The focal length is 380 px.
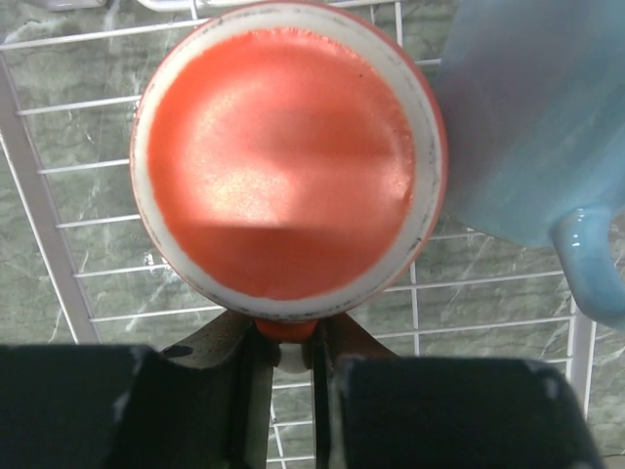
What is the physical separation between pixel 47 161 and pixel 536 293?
1.015 feet

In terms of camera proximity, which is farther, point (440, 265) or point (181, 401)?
point (440, 265)

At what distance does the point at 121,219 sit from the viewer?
229mm

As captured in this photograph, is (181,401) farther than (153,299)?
No

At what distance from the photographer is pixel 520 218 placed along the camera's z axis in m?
0.123

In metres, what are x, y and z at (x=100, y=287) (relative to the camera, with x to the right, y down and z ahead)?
(-0.135, 0.033, 0.243)

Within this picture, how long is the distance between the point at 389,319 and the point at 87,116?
217 mm

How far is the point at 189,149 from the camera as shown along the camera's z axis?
83 mm

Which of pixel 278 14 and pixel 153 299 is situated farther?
pixel 153 299

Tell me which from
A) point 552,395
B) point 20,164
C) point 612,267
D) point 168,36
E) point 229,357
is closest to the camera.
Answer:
point 552,395

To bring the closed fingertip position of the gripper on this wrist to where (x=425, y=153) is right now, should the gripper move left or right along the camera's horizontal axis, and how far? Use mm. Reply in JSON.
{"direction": "right", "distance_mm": 30}

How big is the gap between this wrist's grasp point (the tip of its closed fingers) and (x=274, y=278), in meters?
0.064

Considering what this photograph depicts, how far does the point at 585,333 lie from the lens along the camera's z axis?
9.95 inches

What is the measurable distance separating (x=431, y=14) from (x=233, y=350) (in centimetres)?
19.7

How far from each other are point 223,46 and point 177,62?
11 millimetres

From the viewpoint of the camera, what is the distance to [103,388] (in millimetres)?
32

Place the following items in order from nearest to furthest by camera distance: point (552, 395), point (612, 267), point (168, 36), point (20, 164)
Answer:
point (552, 395) < point (612, 267) < point (168, 36) < point (20, 164)

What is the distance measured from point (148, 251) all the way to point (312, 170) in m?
0.183

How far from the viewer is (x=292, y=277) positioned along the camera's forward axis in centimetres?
8.6

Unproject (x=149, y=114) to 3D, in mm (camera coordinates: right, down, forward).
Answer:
(-35, -27, 83)

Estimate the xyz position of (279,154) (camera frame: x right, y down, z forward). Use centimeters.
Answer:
(-0.7, -1.8, 8.2)

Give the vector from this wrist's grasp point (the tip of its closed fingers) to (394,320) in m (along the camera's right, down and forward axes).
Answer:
(0.060, 0.037, 0.101)

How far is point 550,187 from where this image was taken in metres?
0.110

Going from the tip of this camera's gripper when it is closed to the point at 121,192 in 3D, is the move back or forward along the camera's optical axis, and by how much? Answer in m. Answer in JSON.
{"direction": "forward", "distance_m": 0.075}

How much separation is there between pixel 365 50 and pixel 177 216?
5.4cm

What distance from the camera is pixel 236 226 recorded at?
85 millimetres

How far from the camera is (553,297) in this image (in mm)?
245
